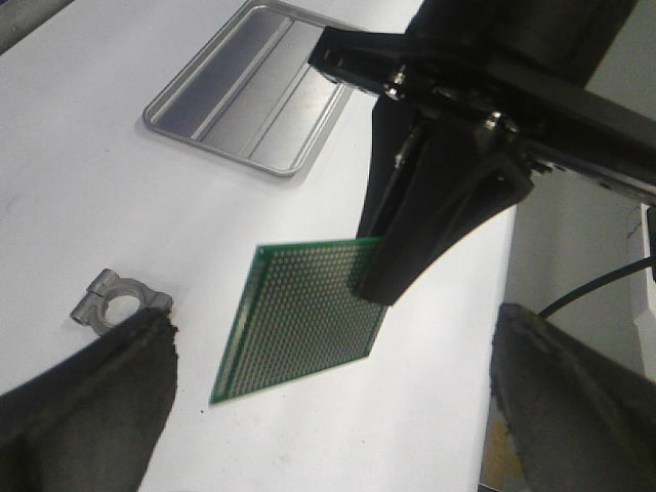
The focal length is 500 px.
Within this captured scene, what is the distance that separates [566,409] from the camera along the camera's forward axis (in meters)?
0.084

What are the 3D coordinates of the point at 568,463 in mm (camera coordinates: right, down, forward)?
(39, 39, 83)

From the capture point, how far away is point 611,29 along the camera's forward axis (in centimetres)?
15.0

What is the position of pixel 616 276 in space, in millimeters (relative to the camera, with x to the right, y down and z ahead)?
(199, 37, 351)

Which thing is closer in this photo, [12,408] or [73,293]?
[12,408]

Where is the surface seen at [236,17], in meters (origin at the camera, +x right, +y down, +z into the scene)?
(-0.098, -0.218, 0.537)

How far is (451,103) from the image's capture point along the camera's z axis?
16.6 centimetres

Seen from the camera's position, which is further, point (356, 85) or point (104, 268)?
point (104, 268)

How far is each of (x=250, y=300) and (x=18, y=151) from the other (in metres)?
0.345

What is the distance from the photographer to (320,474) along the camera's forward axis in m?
0.288

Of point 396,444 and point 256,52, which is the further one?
point 256,52

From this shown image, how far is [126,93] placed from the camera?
45.8cm

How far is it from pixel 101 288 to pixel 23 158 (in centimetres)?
15.0

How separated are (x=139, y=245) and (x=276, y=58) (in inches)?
9.88

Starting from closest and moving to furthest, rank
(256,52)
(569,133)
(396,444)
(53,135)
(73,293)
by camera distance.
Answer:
(569,133)
(396,444)
(73,293)
(53,135)
(256,52)

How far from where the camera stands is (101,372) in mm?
82

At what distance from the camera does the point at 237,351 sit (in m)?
0.159

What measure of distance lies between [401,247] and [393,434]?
7.12 inches

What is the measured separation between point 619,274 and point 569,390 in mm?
310

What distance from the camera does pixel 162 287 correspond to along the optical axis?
347 mm

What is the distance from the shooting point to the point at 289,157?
0.433 m

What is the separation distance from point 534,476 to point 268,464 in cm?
22.6

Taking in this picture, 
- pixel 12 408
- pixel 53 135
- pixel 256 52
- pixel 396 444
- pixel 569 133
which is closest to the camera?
pixel 12 408
